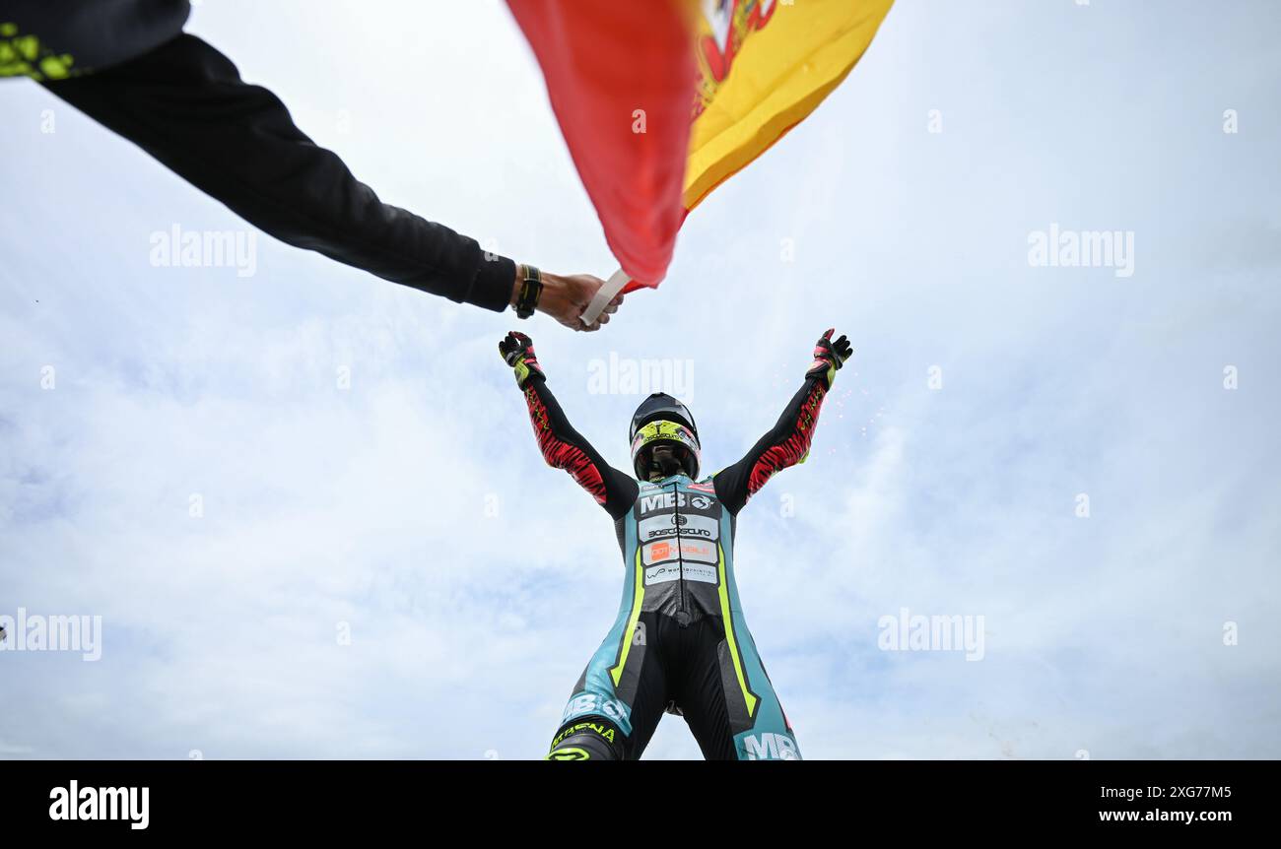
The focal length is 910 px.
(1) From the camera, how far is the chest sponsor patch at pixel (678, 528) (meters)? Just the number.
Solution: 2.815
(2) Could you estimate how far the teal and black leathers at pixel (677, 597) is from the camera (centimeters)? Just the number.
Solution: 265.7
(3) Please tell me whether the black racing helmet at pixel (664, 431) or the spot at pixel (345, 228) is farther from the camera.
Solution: black racing helmet at pixel (664, 431)
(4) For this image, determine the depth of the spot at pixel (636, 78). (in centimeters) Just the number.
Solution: 109.9
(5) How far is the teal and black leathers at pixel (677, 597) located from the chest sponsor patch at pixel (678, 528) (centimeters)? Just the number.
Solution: 24.2
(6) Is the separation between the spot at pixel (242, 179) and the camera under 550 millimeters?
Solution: Nope
